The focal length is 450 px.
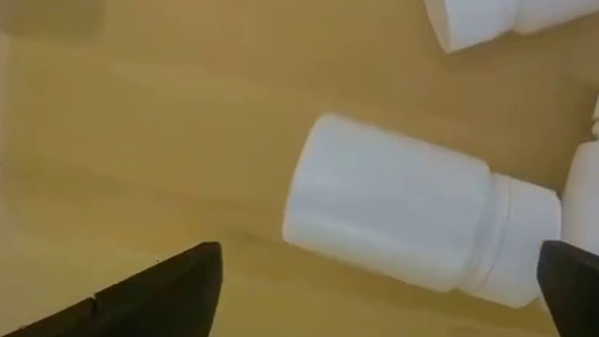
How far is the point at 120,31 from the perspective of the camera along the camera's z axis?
0.169m

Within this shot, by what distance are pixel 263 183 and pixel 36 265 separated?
10.0cm

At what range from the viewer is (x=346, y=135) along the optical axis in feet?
0.388

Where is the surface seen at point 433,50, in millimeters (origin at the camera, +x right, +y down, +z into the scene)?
(44, -39, 146)

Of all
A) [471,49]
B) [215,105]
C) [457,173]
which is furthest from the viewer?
[215,105]

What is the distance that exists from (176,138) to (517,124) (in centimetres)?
11.9

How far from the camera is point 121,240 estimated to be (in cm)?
17.8

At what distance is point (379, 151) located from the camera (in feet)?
0.383

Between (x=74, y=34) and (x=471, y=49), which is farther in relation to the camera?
(x=74, y=34)

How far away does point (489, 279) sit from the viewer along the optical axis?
0.117 metres

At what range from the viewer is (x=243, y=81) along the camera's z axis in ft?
0.529

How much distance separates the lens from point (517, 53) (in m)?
0.140

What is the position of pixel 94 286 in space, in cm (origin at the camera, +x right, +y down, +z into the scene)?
(-8.0, 4.6, 18.3)

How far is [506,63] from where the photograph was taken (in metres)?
0.141

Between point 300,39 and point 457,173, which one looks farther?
point 300,39

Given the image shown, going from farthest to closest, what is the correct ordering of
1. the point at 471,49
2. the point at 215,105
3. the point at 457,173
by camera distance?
the point at 215,105 > the point at 471,49 > the point at 457,173

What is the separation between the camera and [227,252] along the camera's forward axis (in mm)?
169

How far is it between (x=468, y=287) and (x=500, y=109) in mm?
60

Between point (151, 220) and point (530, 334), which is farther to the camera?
point (151, 220)

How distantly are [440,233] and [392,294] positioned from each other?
4.7 centimetres

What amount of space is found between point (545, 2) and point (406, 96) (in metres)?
0.053

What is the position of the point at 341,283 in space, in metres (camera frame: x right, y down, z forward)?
(0.015, 0.041, 0.161)

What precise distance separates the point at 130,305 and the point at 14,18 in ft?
0.498
